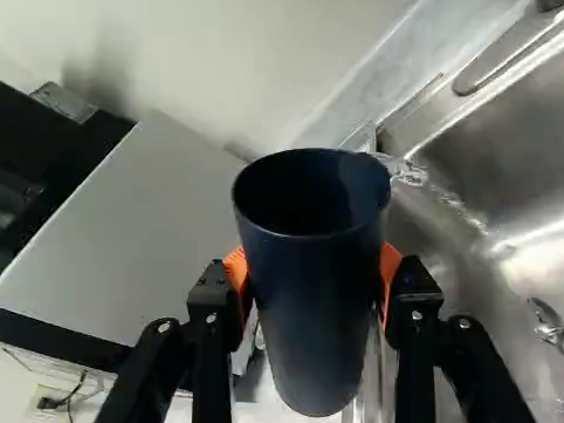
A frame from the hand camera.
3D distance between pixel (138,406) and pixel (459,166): 39.0 centimetres
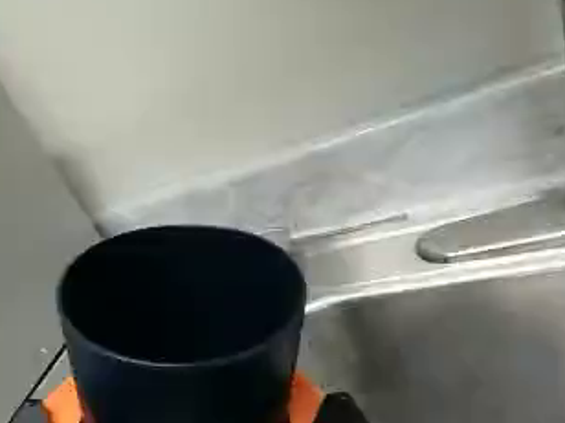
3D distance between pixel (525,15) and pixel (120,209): 44.3 centimetres
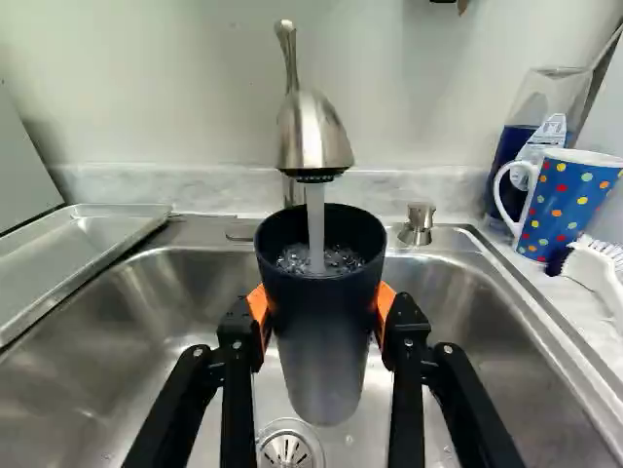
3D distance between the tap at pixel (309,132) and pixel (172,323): 43.6 centimetres
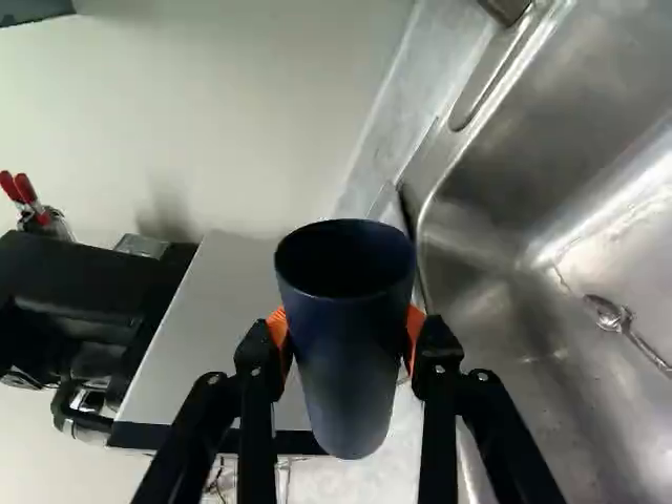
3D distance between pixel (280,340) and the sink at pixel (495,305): 29.4 centimetres
